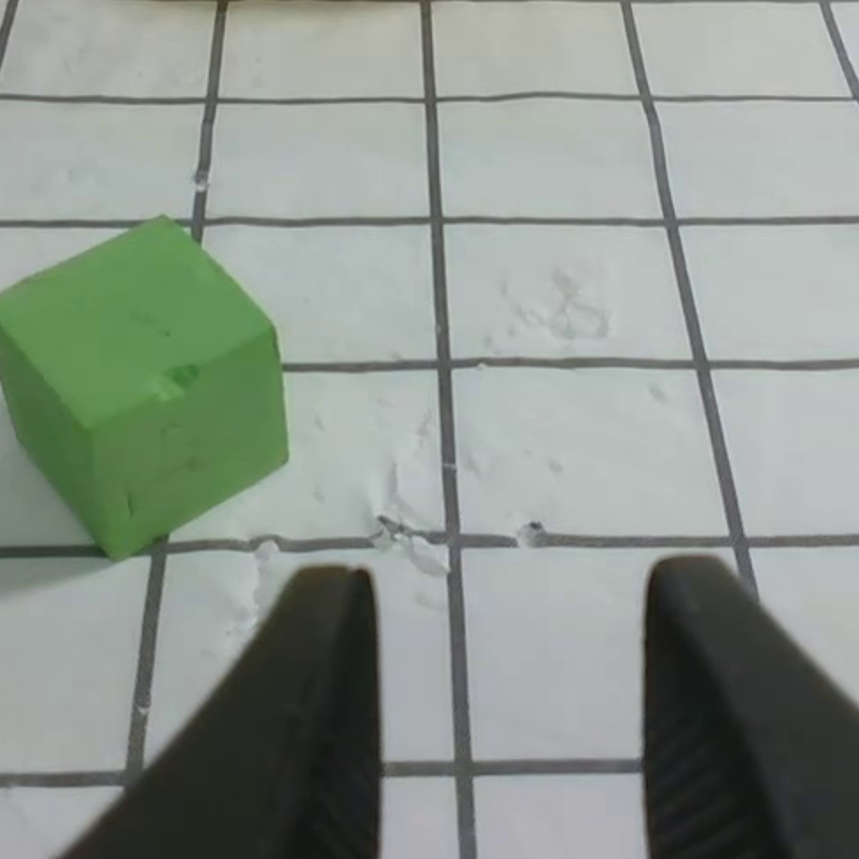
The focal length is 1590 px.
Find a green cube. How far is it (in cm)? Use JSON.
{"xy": [137, 378], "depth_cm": 24.1}
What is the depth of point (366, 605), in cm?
11.0
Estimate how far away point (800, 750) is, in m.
0.087
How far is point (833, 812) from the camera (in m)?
0.081
